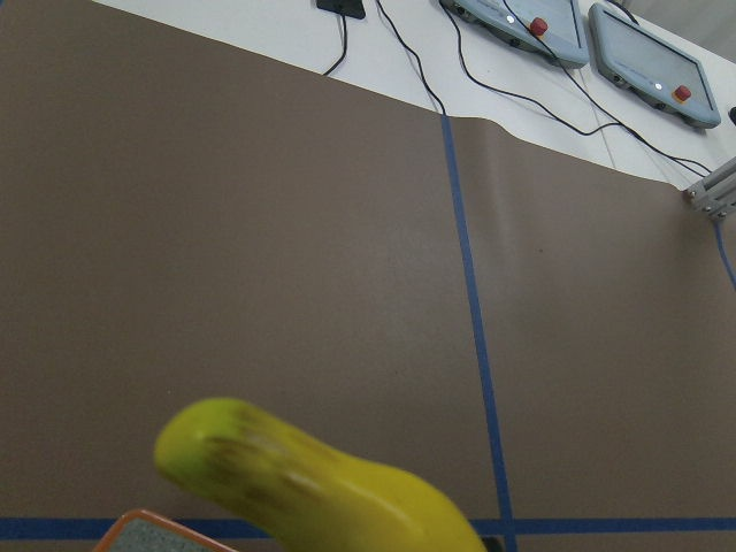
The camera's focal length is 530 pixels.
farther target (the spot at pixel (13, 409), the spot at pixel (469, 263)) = The spot at pixel (469, 263).
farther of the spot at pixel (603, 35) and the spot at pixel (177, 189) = The spot at pixel (603, 35).
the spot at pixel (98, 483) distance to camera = 28.5 centimeters.
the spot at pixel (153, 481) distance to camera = 29.6 centimeters.
